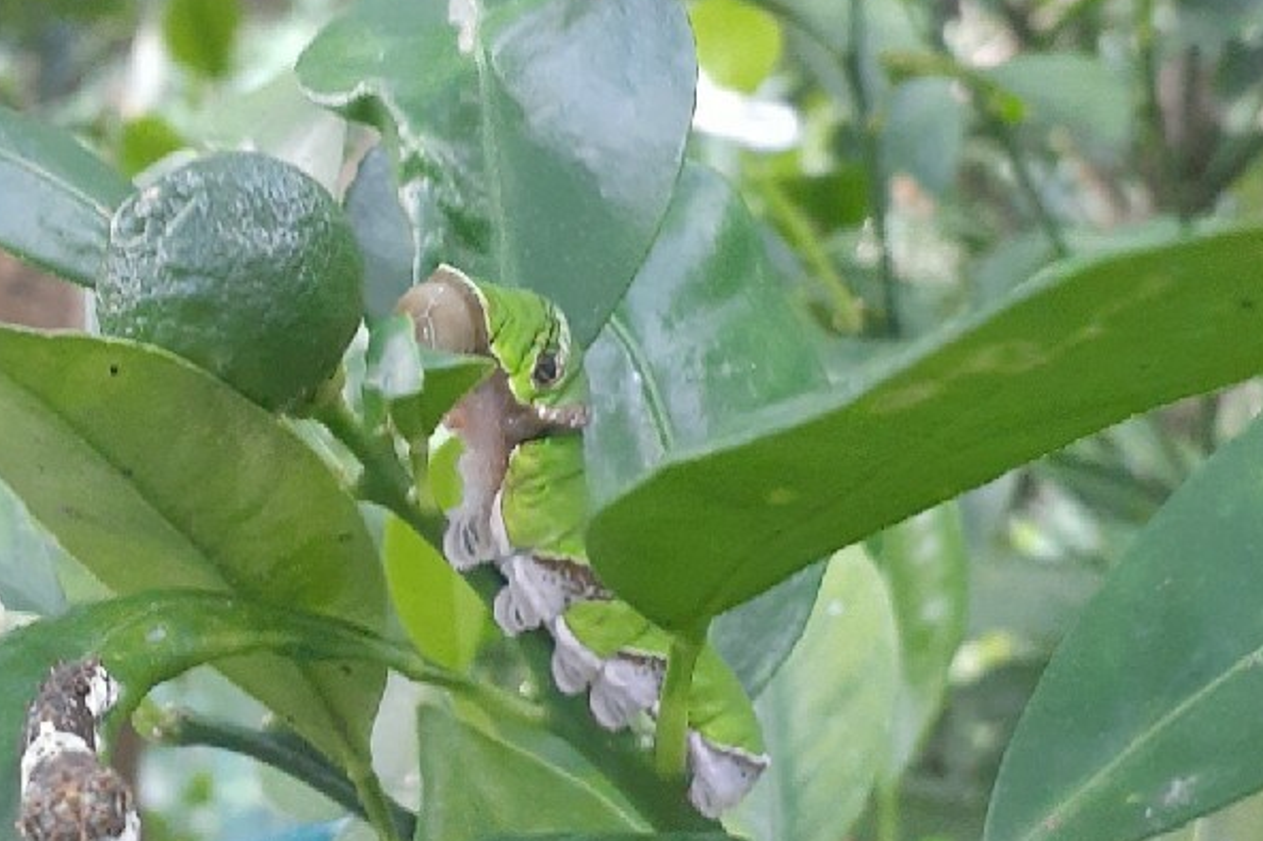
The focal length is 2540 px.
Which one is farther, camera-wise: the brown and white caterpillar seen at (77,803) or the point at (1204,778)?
the point at (1204,778)
